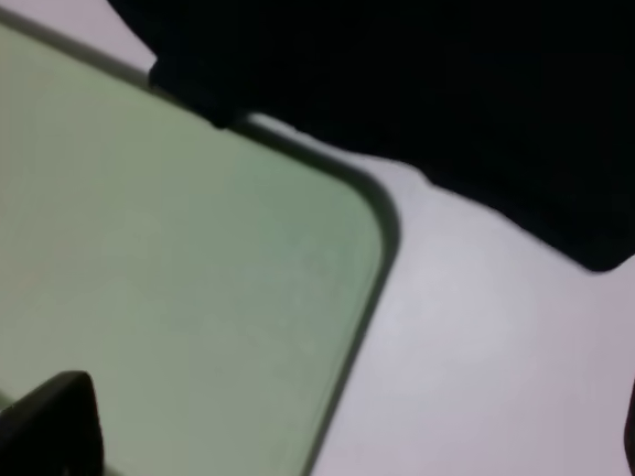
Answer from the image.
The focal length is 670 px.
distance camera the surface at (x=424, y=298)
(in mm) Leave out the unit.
341

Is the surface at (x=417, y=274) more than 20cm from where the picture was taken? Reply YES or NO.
YES

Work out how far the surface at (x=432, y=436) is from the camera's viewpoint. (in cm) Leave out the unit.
35.5

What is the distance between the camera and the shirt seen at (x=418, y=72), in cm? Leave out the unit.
30.7

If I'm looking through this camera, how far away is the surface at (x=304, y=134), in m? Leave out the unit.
0.349

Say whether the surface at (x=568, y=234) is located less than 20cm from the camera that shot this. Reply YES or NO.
NO

